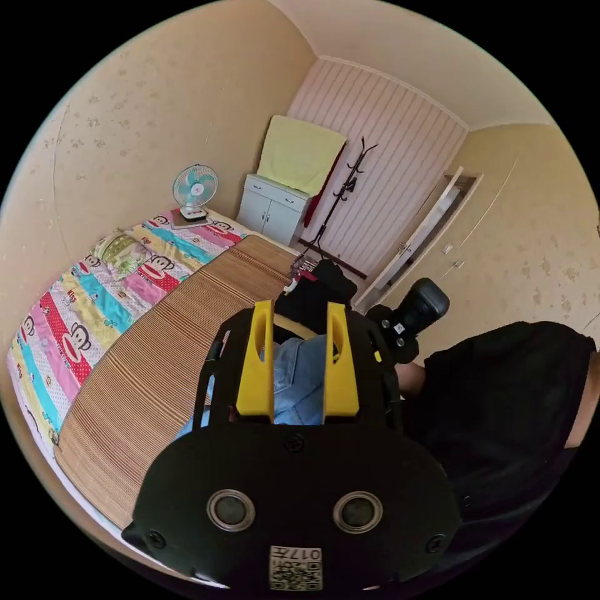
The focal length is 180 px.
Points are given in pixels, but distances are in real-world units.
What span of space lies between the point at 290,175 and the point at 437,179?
227.4 centimetres

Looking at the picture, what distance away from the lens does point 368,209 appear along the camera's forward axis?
2337 millimetres

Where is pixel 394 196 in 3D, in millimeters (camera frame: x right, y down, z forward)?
(1375, -1657, 2142)

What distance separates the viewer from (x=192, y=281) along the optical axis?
900 mm

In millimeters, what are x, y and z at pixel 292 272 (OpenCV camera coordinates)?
(-83, -248, 1288)

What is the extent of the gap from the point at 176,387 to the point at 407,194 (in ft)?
10.776

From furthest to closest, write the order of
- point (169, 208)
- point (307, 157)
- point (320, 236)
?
point (320, 236) → point (307, 157) → point (169, 208)

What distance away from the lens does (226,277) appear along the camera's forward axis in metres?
1.030

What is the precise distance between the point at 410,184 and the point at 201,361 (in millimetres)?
3204

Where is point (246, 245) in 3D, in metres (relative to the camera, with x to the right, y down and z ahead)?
(-0.456, -0.488, 1.320)

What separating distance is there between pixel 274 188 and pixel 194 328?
2238 mm

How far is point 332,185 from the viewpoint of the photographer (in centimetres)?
222.0

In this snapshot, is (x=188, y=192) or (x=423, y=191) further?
(x=423, y=191)

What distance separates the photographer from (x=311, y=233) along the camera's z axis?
2736 mm

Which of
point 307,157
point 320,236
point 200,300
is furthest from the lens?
point 320,236

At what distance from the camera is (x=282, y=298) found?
82.8 centimetres

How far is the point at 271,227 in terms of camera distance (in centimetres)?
244.0

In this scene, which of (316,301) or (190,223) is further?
(190,223)

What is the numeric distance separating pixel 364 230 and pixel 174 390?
291.2 cm

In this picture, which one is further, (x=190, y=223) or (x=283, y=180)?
(x=283, y=180)

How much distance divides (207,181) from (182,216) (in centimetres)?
41.8

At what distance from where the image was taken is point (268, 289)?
110.8 centimetres

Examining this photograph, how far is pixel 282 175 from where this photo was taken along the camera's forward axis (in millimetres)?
2107
